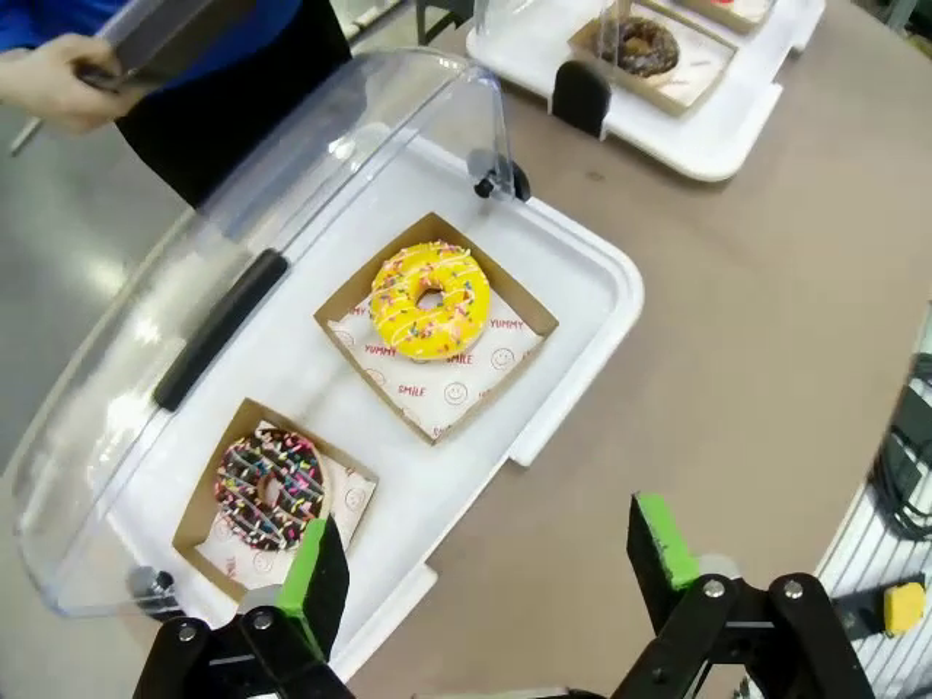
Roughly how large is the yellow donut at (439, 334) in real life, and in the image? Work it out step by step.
Actual span ≈ 8.9 cm
Edges: (372, 299), (490, 299)
Apparent span = 490 − 372 = 118 px
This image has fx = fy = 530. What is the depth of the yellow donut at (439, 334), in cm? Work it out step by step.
Depth = focal length × actual span / apparent span = 530 × 8.9 / 118 = 40.0 cm
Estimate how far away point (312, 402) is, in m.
0.410
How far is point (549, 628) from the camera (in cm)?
35.2
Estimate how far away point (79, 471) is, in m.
0.231
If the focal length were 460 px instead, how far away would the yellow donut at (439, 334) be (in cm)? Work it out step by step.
Depth = focal length × actual span / apparent span = 460 × 8.9 / 118 = 34.7 cm
